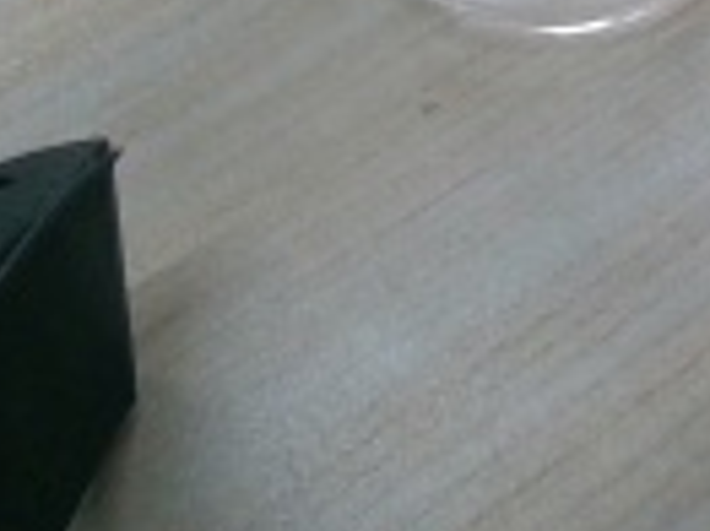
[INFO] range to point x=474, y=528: 101 millimeters
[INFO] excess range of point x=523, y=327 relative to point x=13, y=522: 30 millimeters
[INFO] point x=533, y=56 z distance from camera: 118 millimeters
